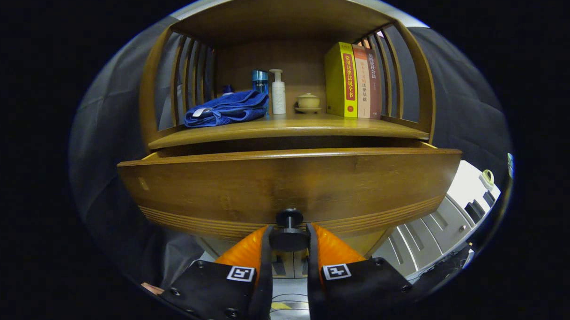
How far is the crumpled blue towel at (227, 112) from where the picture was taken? 10.9 in
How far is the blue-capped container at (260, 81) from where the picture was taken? 17.2 in
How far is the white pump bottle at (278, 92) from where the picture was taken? 18.5 in
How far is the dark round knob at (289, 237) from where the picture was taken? 4.6 in
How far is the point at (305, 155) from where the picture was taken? 5.4 in
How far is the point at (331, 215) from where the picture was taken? 6.5 in
